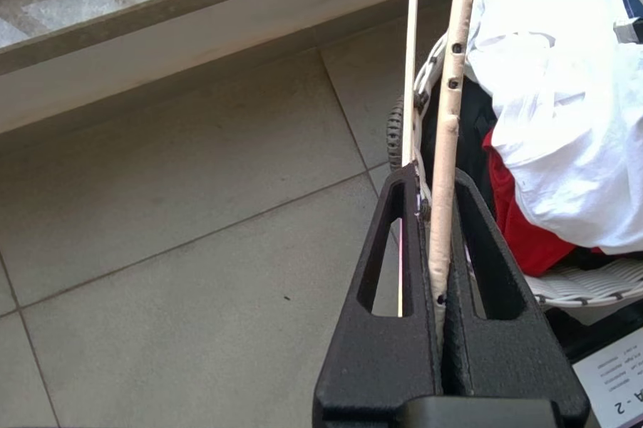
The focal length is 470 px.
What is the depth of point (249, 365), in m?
0.741
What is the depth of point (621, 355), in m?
0.547
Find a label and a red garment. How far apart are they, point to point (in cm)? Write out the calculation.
Label: pixel (624, 379), depth ≈ 54.5 cm
Red garment: pixel (538, 248), depth ≈ 50.0 cm
Gap in the image plane ≈ 19.7 cm
Depth gap = 54.5 - 50.0 = 4.5 cm
Straight-line distance = √(gap in the image plane² + depth gap²) = √(19.7² + 4.5²) = 20.2 cm
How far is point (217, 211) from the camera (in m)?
0.762
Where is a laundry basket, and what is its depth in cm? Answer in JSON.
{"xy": [567, 286], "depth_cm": 50.1}
